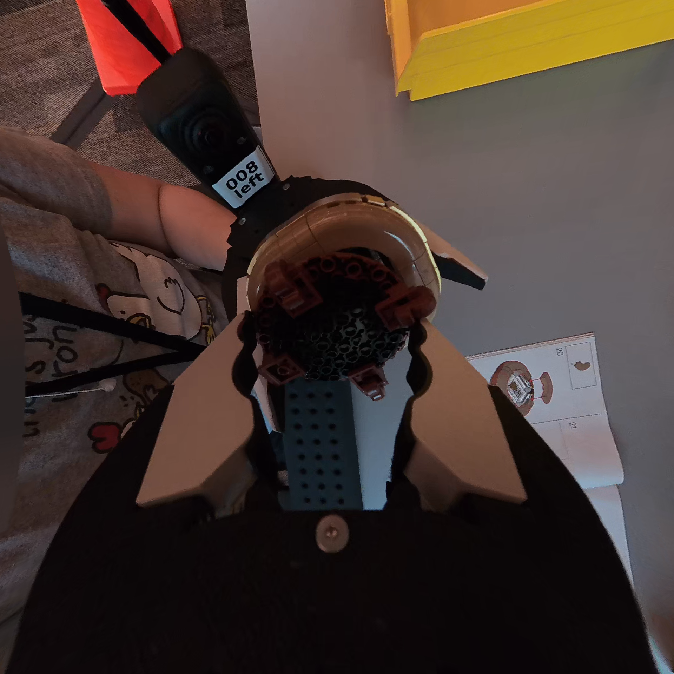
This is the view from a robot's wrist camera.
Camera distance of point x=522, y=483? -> about 6.2 centimeters
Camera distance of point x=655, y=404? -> about 33.2 centimeters
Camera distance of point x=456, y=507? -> about 6.3 centimeters
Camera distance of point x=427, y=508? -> about 7.2 centimeters
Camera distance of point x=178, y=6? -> about 101.8 centimeters
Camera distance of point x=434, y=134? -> about 32.9 centimeters
